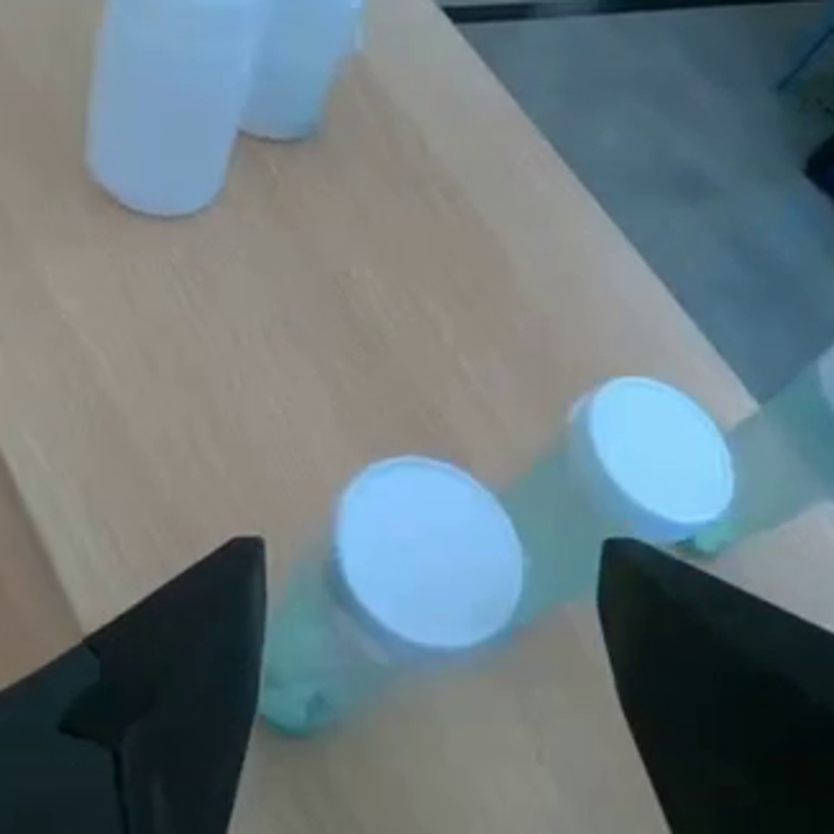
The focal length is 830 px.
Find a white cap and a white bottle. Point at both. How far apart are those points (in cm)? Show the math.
White cap: at (425, 541), depth: about 10.5 cm
White bottle: at (180, 34), depth: about 16.3 cm
Difference in the image plane: about 10.2 cm
Depth difference = 16.3 - 10.5 = 5.8 cm
Straight-line distance = sqrt(difference in the image plane^2 + depth difference^2) = sqrt(10.2^2 + 5.8^2) = 11.7 cm
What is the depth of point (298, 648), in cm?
13.0
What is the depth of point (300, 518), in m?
0.17
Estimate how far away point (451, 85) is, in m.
0.27
